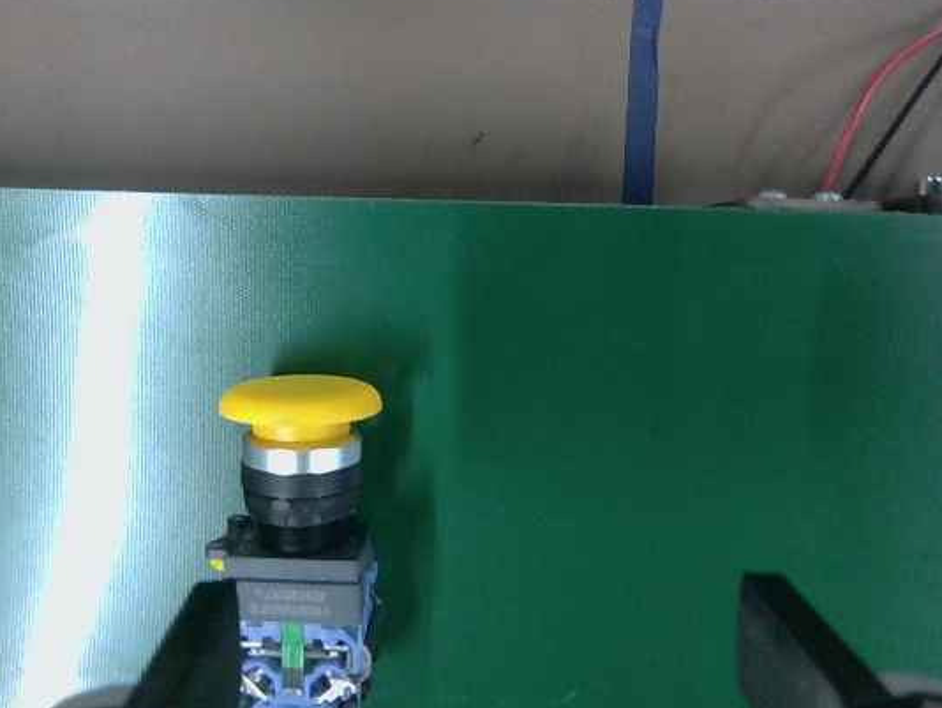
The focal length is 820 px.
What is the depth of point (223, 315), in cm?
22.0
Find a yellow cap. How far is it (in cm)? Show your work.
Pixel: (297, 410)
Endpoints: (219, 411), (380, 411)
Size in the image = 380 - 219 = 161 px
Physical size ~ 3.9 cm
Depth = focal length * physical size / size in the image = 820 * 3.9 / 161 = 19.9 cm
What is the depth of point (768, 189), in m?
0.276
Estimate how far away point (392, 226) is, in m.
0.216
